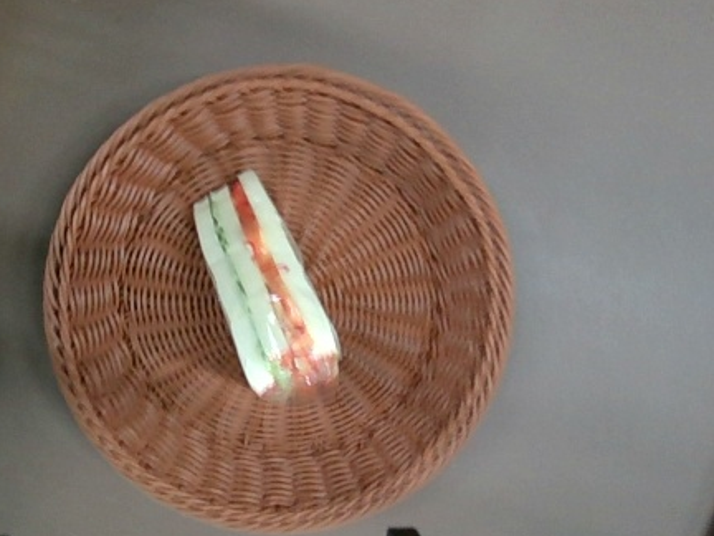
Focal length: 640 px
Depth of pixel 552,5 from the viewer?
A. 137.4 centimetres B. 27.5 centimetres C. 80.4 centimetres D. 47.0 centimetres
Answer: D
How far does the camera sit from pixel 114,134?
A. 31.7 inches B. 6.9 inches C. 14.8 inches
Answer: C
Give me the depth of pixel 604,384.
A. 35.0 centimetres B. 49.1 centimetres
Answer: B
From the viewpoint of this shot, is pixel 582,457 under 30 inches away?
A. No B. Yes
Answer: B
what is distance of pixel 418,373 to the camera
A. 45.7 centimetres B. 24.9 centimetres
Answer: A
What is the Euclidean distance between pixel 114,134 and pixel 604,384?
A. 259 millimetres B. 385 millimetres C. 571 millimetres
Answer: B
